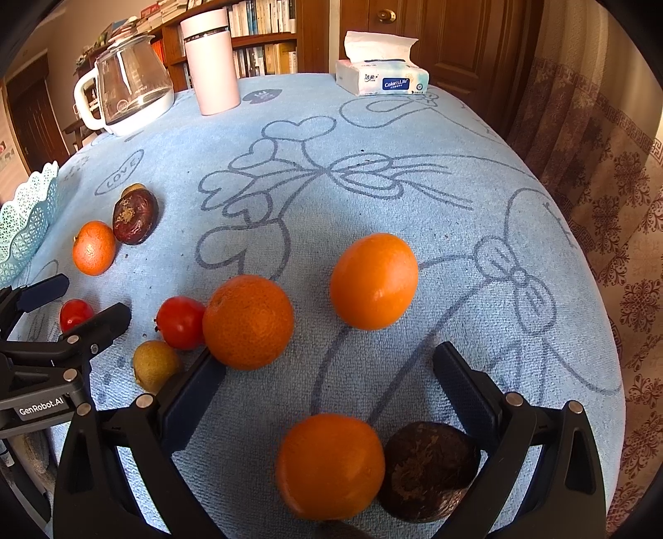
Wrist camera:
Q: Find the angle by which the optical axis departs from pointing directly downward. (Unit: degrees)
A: About 34°
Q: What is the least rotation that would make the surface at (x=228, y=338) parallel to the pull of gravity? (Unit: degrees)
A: About 58°
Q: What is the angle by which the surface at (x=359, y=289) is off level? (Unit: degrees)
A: About 40°
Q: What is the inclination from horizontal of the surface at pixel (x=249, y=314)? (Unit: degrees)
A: About 11°
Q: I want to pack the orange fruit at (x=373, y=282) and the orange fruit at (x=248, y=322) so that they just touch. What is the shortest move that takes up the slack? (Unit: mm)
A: About 17 millimeters
